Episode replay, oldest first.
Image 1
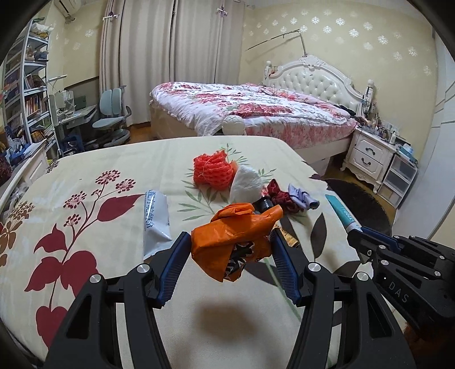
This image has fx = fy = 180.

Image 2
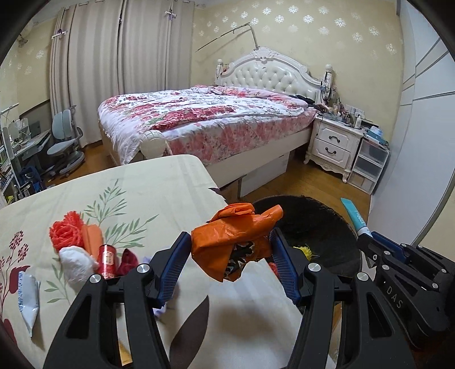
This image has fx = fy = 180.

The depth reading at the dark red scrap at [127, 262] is 15cm.
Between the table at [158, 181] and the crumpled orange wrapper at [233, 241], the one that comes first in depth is the crumpled orange wrapper.
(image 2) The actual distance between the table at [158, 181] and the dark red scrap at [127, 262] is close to 18cm.
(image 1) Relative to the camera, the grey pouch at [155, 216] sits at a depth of 19cm.
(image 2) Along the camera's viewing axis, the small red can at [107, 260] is 14cm out.
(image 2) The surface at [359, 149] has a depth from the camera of 134cm.
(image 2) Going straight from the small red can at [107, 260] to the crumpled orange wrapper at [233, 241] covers 14cm.
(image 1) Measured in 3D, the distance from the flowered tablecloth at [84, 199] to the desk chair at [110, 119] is 223cm.
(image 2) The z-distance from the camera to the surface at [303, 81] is 169cm.
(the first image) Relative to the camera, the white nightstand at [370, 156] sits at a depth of 137cm.
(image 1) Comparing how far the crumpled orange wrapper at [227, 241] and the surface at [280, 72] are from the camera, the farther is the surface at [280, 72].
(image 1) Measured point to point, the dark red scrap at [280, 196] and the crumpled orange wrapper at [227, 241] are 17cm apart.
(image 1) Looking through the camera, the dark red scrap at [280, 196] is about 25cm away.
